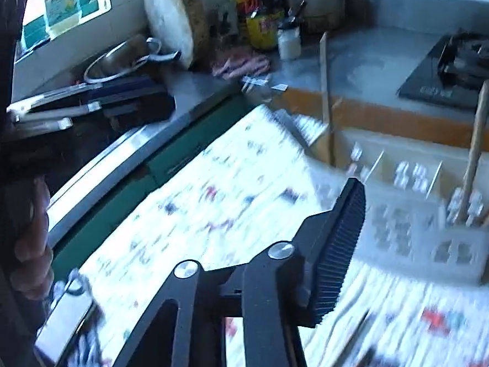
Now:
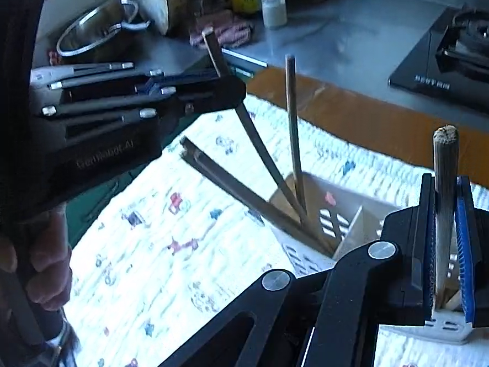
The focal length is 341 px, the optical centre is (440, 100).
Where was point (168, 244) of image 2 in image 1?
[204, 225]
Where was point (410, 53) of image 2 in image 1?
[415, 70]
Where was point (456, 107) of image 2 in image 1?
[459, 110]
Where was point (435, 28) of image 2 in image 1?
[434, 54]
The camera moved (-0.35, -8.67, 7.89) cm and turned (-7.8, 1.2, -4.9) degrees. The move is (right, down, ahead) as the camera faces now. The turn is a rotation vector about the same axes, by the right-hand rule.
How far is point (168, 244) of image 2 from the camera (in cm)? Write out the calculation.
Same point in image 1: (204, 225)
Lens distortion: too large to triangulate
Depth by eye ≈ 29.6 cm
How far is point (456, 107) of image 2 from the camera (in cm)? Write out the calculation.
Same point in image 1: (459, 110)
Lens distortion: small
Without the rotation = (459, 110) rotated by (7.8, -1.2, 4.9) degrees = (453, 65)
Shift in y = 65 - 107 = -42 px
Pixels from centre = 65 - 100 = -35 px
Depth = (focal length × move down - pixels from centre × move ahead) / shift = (341 × (-8.67) - (-35) × 7.89) / (-42) = (-2956.47 - (-276.15)) / (-42) = -2680.32 / (-42) = 63.8 cm
